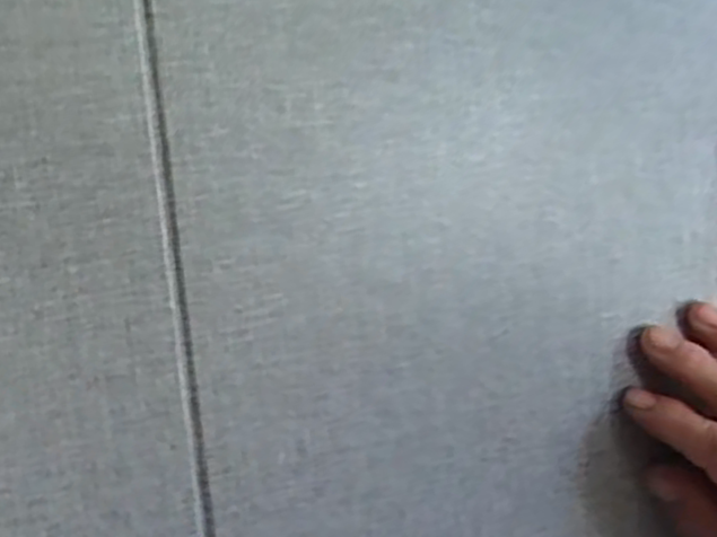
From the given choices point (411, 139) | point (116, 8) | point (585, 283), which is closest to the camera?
point (116, 8)

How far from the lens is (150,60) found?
0.294m

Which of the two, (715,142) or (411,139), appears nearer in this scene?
(411,139)

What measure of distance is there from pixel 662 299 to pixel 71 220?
256mm

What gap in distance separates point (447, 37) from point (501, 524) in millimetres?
206

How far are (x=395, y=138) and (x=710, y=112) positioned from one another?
15.3 centimetres

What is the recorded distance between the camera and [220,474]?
1.053 ft

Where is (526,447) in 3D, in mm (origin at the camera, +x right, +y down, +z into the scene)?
(72, 77, 365)

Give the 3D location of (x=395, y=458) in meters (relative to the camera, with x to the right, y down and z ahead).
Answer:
(0.015, 0.078, 0.345)

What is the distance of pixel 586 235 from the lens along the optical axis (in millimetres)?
365

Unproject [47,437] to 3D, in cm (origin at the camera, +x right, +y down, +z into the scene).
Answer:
(-11.1, 6.0, 29.6)

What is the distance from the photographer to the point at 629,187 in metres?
0.370

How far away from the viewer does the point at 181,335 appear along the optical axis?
0.309 meters

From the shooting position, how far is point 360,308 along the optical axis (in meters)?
0.331

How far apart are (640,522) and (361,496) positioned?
138mm

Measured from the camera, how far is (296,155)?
316 mm

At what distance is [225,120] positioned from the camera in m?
0.305

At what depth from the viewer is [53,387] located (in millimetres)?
295

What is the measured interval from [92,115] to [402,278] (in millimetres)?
133

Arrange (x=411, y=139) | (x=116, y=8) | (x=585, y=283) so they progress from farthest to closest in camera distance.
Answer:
(x=585, y=283), (x=411, y=139), (x=116, y=8)

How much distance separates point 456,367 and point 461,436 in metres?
0.029

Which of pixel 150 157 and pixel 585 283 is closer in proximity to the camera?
pixel 150 157

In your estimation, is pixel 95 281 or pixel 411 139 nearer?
pixel 95 281
